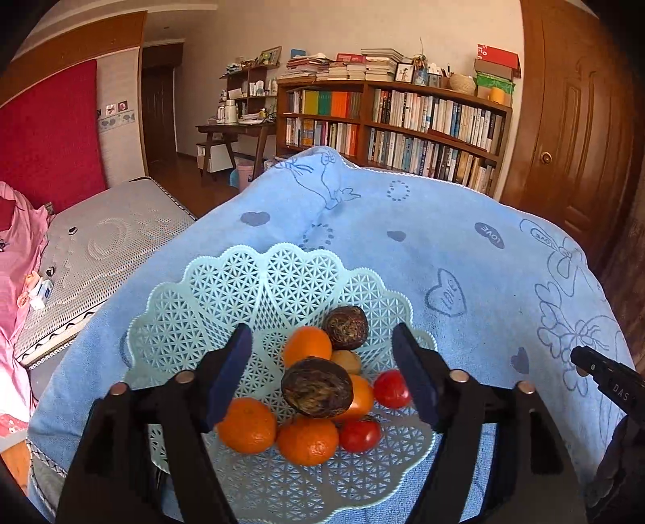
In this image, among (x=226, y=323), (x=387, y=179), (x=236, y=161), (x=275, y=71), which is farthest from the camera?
(x=236, y=161)

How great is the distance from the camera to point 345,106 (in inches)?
55.51

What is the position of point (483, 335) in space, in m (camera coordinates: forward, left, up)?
(0.225, -0.183, -0.080)

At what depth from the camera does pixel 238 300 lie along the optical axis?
21.3 centimetres

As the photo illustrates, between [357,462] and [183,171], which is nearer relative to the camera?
[357,462]

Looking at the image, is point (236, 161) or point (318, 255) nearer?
point (318, 255)

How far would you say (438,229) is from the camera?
387 mm

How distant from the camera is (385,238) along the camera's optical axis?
1.142 ft

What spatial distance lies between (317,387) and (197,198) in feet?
8.686

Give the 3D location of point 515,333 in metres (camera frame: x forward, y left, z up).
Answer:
(0.224, -0.238, -0.084)

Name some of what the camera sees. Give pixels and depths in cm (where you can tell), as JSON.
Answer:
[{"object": "wooden door", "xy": [572, 121]}, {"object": "grey mattress", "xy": [109, 242], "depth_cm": 91.3}, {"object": "full bookshelf", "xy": [403, 117], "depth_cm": 117.6}, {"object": "small tan fruit", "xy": [347, 360]}, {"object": "pale green lattice basket", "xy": [262, 274], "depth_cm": 22.5}, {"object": "blue towel", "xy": [443, 225], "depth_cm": 39.8}]

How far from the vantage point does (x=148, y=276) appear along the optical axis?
19.7 centimetres

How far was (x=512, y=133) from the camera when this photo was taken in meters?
0.897

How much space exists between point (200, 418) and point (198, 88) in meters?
4.508

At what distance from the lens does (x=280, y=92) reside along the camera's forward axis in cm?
160.6

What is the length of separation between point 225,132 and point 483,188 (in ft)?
6.911

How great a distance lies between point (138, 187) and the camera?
155.5 centimetres

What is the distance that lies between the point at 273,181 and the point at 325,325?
0.230 meters
